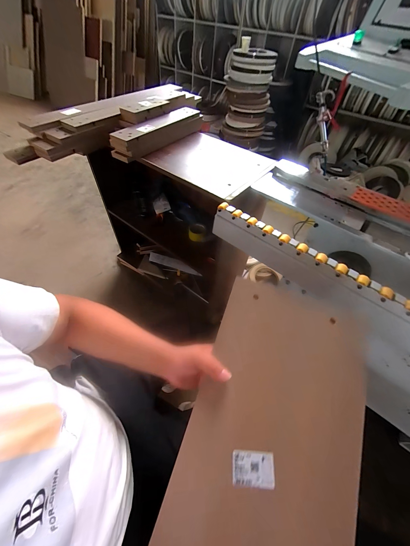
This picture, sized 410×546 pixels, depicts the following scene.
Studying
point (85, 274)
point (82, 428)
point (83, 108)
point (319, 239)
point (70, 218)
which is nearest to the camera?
point (82, 428)

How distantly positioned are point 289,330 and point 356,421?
0.707 ft

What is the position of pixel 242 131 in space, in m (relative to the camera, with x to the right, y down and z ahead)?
(0.416, -1.585, 2.361)

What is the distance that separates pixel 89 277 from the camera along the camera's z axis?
1551 mm

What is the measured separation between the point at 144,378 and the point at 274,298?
41.8 centimetres

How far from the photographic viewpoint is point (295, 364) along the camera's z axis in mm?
528

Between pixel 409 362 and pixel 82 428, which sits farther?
pixel 409 362

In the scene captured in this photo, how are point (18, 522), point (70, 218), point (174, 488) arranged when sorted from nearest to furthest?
point (18, 522)
point (174, 488)
point (70, 218)

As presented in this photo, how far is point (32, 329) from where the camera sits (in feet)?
0.974

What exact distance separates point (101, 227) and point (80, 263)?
0.403 m

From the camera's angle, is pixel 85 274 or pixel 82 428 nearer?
pixel 82 428

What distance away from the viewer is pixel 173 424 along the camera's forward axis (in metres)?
0.516

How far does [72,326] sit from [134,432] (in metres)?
0.311

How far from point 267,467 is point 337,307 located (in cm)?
36.5

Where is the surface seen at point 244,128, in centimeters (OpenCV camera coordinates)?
(44.7, -162.4, 236.2)

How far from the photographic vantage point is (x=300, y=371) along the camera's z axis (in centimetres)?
51.7

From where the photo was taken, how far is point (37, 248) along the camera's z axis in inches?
65.68

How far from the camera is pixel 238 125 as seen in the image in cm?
233.8

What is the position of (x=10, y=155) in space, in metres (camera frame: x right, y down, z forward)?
(-0.624, -0.376, 0.674)

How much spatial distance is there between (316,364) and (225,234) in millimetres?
418

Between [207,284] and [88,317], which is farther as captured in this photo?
[207,284]

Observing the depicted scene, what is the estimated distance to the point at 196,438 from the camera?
46.9 cm

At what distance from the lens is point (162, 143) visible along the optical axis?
0.800 metres
